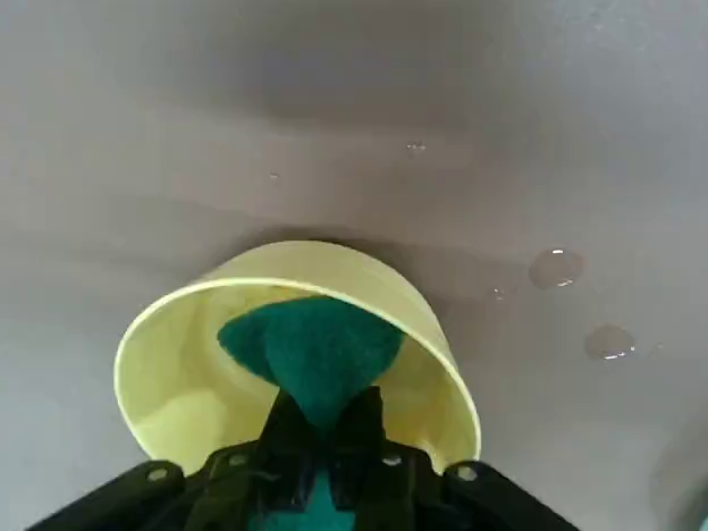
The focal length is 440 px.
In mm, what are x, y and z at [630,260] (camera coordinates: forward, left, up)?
(145, -93, 2)

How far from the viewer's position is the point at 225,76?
136mm

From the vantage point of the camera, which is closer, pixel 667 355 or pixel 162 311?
pixel 162 311

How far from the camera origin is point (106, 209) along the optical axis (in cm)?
16.5

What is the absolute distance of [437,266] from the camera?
15.7 cm

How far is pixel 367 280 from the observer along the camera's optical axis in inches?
5.11

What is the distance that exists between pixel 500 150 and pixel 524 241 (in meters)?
0.033

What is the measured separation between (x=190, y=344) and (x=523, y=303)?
0.125m

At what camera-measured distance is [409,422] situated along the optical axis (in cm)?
17.7

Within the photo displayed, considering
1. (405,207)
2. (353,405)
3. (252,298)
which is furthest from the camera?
(252,298)

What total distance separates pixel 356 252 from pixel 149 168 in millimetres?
79

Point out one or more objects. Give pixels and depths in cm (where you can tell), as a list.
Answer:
- small yellow dish [416,337]
- sponge [311,351]: 13.0 cm

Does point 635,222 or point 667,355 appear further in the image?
point 667,355

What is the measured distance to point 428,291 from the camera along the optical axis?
162 millimetres

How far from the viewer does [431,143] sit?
0.449 feet

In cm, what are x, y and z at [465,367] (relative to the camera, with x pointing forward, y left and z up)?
(17.7, -4.5, -4.1)

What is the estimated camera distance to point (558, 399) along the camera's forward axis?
0.585ft

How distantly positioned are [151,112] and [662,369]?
20.5cm
